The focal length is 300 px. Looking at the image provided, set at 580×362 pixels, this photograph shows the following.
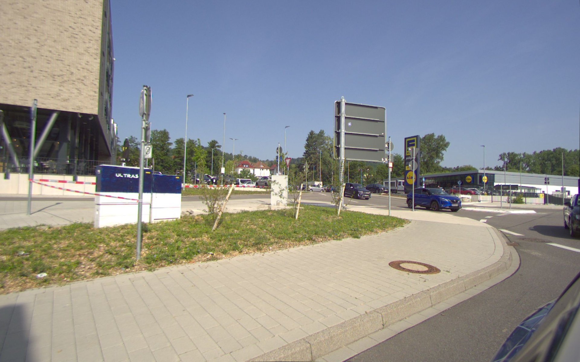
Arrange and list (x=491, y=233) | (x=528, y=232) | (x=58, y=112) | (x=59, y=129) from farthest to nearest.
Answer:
(x=59, y=129) > (x=58, y=112) > (x=528, y=232) > (x=491, y=233)

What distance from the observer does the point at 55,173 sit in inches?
744

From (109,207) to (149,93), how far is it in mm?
3260

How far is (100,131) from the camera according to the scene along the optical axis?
1075 inches

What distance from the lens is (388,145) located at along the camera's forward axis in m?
12.5

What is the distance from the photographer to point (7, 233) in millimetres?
5614

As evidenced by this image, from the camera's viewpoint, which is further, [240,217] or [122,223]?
[240,217]

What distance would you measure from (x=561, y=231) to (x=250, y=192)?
24.6 m

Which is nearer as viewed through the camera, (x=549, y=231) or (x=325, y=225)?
(x=325, y=225)

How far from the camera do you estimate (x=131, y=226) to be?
21.5 ft

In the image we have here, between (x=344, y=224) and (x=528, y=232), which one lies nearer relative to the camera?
(x=344, y=224)

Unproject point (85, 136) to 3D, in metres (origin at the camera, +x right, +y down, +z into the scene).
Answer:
(-21.32, -4.22, 31.86)

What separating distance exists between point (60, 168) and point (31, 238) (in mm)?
15366

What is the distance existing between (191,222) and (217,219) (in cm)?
85

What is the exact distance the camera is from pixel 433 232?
8267 millimetres

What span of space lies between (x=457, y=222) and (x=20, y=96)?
83.3 feet

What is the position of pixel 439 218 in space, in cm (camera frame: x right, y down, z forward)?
(657, 170, 1287)

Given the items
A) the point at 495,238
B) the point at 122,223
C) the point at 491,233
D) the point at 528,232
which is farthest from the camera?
the point at 528,232

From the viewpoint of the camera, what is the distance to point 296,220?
8864 millimetres

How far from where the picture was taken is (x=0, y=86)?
18.6 m

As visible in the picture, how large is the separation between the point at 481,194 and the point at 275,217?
46.8 meters

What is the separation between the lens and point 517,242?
8.28 m

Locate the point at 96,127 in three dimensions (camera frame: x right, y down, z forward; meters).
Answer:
(-16.35, -4.15, 25.81)
